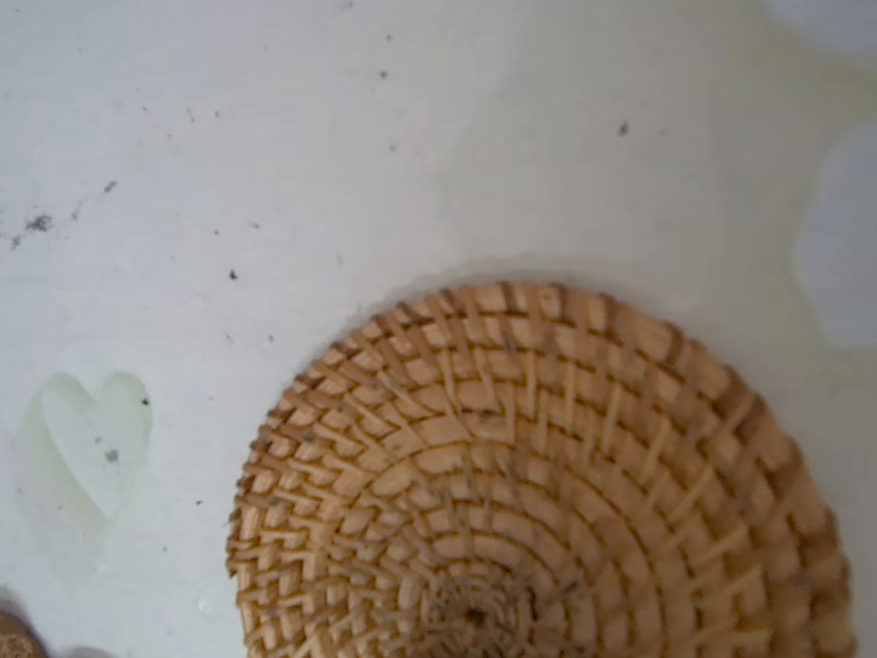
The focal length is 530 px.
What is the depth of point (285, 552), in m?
0.11
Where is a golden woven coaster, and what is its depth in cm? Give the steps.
Position in the image: (528, 504)
Edge pixels: (228, 557), (845, 561)
Size in pixels = sqrt((845 - 228)**2 + (561 - 557)**2) = 617 px
Real size ~ 11.0 cm
Depth = focal length * real size / size in pixels = 530 * 11.0 / 617 = 9.4 cm
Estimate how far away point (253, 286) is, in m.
0.11
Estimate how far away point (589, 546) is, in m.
0.09
